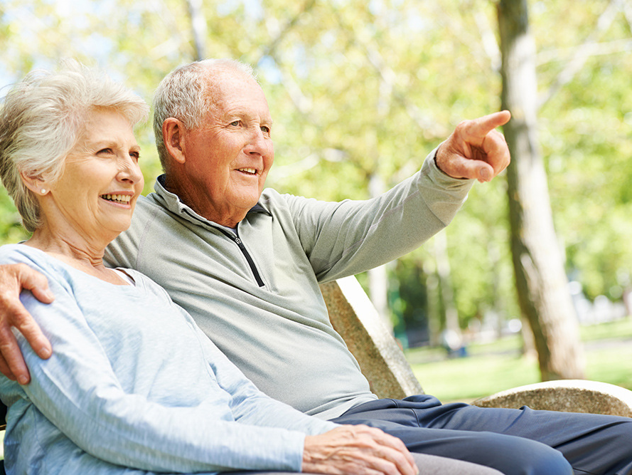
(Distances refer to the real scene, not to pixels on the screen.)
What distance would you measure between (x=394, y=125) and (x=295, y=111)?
2.42 metres

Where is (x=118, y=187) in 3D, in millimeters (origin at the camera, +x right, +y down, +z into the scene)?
(-590, -149, 2048)

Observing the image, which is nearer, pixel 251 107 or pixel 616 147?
pixel 251 107

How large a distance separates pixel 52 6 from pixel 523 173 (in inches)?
330

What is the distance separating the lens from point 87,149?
6.54 feet

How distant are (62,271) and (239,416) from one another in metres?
0.66

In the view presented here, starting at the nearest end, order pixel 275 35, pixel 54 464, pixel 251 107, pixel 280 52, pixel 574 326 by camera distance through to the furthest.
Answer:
pixel 54 464, pixel 251 107, pixel 574 326, pixel 275 35, pixel 280 52

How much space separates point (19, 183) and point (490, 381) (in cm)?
1155

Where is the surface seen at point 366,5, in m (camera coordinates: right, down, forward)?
(1.04, -4.76, 14.01)

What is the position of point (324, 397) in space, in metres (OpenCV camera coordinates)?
(0.03, 0.54, 2.32)

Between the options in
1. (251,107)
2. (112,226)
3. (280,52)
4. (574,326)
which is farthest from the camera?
(280,52)

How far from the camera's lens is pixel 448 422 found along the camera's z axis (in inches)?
90.9

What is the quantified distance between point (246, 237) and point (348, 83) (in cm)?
1413

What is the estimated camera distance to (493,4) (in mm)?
8475

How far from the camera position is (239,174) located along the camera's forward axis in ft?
8.41

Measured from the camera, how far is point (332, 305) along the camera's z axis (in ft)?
9.93

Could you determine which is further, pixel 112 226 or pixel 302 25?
pixel 302 25

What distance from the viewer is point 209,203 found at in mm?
2598

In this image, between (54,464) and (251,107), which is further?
(251,107)

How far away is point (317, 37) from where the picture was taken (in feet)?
48.1

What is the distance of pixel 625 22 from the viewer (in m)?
13.9

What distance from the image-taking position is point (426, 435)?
6.71 ft

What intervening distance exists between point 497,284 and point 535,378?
65.7 feet
